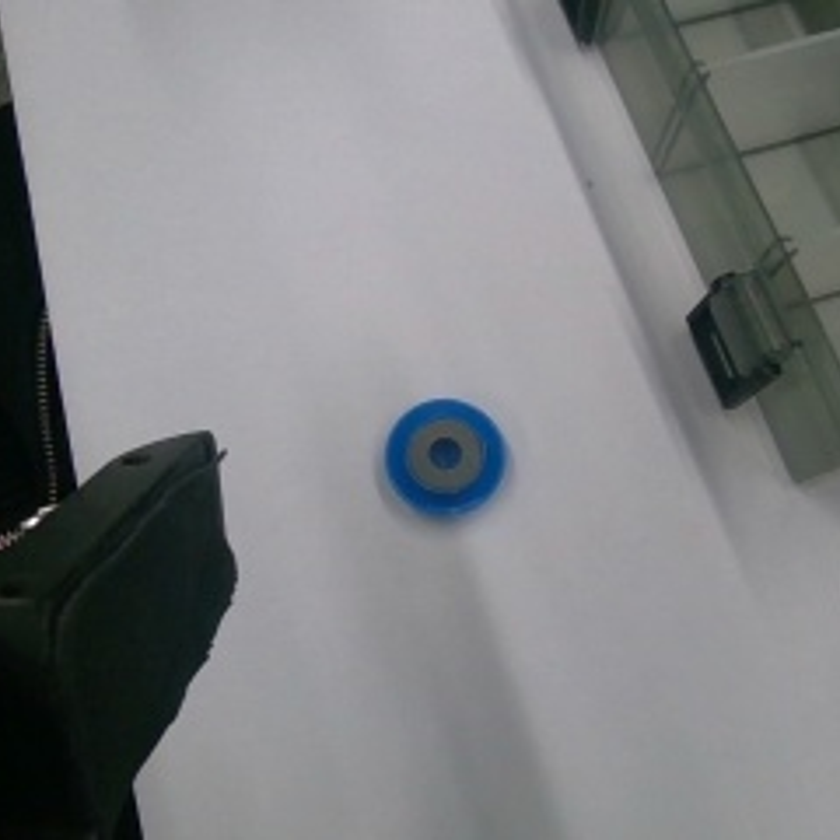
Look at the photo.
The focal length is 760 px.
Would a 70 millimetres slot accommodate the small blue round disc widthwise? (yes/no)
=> yes
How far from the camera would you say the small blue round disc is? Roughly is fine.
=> 186 millimetres
